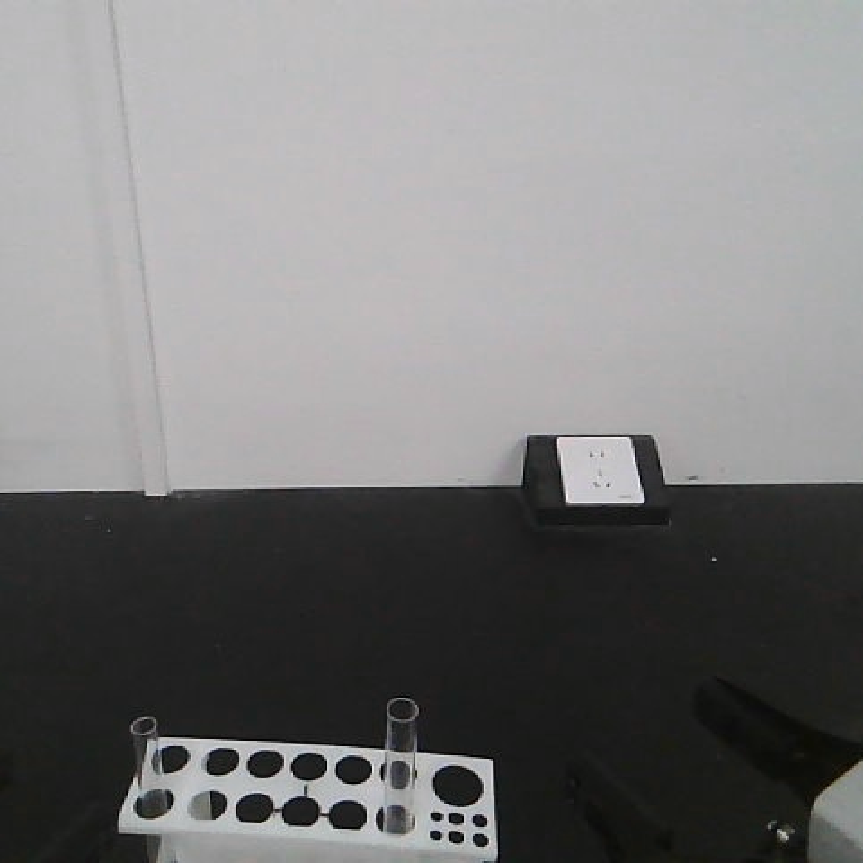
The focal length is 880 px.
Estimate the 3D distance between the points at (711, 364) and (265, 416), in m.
0.512
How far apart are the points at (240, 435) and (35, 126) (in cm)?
38.7
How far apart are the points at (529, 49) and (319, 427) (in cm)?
45.6
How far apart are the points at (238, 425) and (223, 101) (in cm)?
35.1
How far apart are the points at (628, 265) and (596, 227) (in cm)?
5.6
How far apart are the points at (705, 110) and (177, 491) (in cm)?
70.7
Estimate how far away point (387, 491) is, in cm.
105.2
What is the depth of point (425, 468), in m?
1.048
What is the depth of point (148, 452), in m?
1.015
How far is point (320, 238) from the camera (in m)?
0.931
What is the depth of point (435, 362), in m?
0.994
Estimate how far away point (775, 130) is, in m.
0.899
